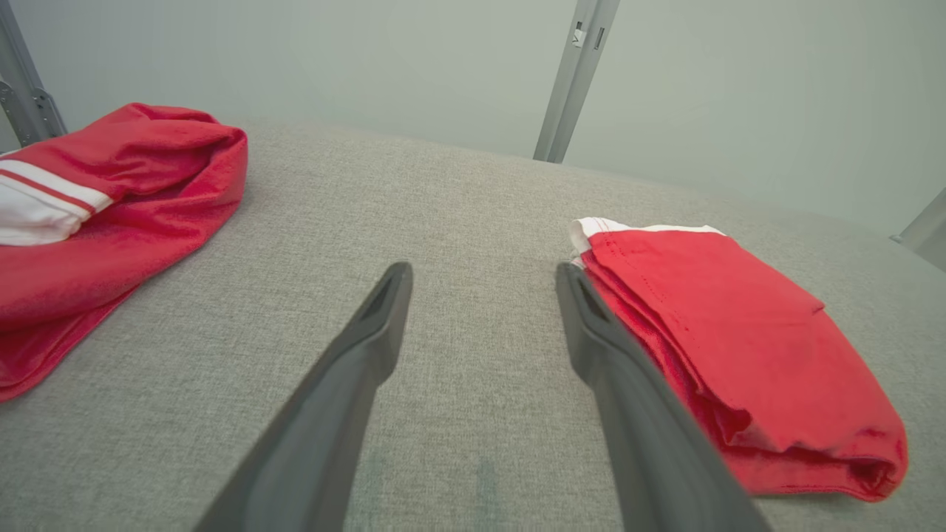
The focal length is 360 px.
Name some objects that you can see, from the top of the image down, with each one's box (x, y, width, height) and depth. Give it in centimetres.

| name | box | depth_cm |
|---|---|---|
| folded red cloth | [0, 104, 248, 296] | 20.5 |
| folded red cloth | [571, 218, 337, 284] | 15.7 |

